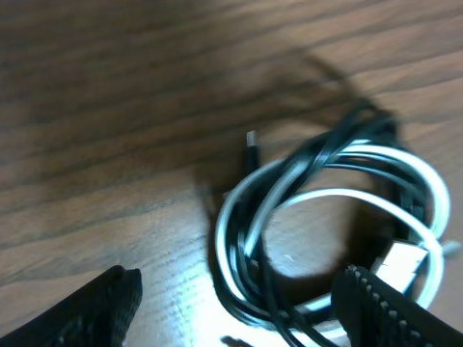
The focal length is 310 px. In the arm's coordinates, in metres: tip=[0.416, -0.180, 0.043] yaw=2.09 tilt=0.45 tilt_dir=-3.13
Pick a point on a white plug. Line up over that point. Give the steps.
White plug: pixel (405, 260)
Spot straight below the gripper: (216, 249)
Gap right in the image ~ 0.082 m
Gap up in the image ~ -0.006 m
Image right, in the arm's axes = (cos(yaw), sin(yaw)) = (cos(2.09), sin(2.09)) = (-0.496, 0.868)
Image up, in the arm's axes = (-sin(yaw), cos(yaw)) = (-0.868, -0.496)
Move = gap right * image right + gap up * image up = 0.082 * (-0.496, 0.868) + (-0.006) * (-0.868, -0.496) = (-0.035, 0.074) m
Goal = tip + move = (0.416, -0.180) + (-0.035, 0.074) = (0.381, -0.106) m
Distance to move = sqrt((-0.035)**2 + 0.074**2) = 0.082 m
Lined up before the move (within 0.02 m)? 0.082 >= 0.02, so no
